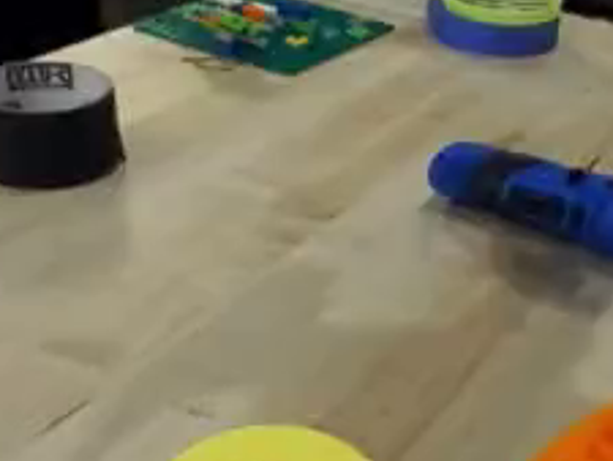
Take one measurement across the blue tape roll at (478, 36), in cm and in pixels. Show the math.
Physical span: about 11.2 cm
Edge pixels: (428, 21), (554, 44)
Span in the image = sqrt((554 - 428)^2 + (44 - 21)^2) = 128 px
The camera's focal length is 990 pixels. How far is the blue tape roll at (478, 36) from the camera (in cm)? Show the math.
Distance from the camera = focal length * physical span / span in the image = 990 * 11.2 / 128 = 86.6 cm
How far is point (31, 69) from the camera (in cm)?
60.7
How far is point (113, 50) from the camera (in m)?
0.777
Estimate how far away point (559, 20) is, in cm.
95.1
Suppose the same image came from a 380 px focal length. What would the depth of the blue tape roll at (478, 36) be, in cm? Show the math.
Distance from the camera = focal length * physical span / span in the image = 380 * 11.2 / 128 = 33.2 cm
